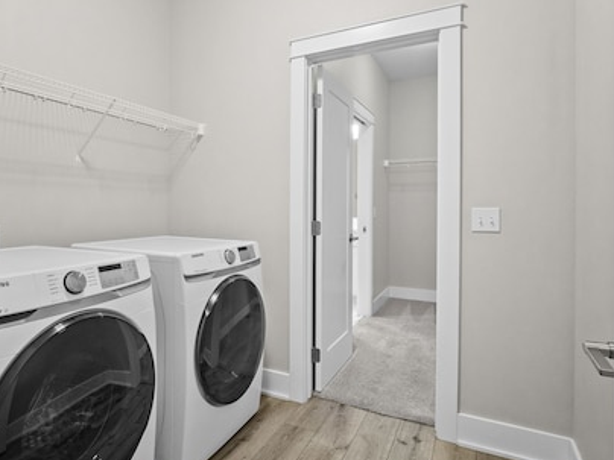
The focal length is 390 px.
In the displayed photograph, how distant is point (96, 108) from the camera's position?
6.24 feet

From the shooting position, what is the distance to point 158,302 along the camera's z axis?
154 cm

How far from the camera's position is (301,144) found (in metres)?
2.17

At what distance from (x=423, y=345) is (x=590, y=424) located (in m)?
1.81

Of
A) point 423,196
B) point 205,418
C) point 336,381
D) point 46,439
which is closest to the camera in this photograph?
point 46,439

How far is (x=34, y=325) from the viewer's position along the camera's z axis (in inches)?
37.9

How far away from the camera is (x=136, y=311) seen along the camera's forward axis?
127 cm

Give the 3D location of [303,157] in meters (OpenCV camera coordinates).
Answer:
(-0.03, -0.42, 2.18)

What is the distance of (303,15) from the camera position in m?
2.15

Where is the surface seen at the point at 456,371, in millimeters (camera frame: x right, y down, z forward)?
(669, 639, 1957)

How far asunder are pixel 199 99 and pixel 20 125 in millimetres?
1069

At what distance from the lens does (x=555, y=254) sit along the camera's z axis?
1792mm

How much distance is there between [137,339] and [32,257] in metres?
0.46

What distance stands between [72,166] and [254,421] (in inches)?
64.1

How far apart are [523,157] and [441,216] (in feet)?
1.37

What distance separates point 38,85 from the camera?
1654 millimetres

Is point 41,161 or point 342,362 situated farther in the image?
point 342,362

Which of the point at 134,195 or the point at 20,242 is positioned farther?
the point at 134,195

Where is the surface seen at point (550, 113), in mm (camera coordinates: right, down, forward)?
(1012, -503, 1750)

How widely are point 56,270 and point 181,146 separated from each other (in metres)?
1.60

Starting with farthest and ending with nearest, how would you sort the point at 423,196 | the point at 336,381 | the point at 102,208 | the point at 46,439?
the point at 423,196, the point at 336,381, the point at 102,208, the point at 46,439

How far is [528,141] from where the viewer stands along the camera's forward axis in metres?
1.79
